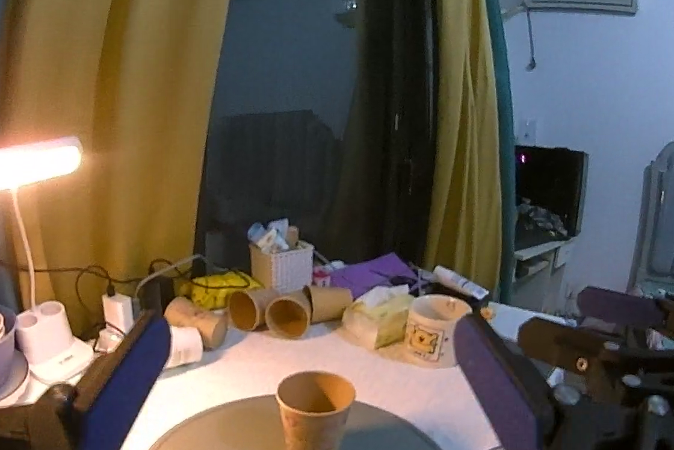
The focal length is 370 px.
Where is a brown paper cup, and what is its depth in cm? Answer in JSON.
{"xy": [289, 311], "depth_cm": 60.8}
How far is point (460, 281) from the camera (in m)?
0.702
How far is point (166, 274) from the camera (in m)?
0.583
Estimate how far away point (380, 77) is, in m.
1.263
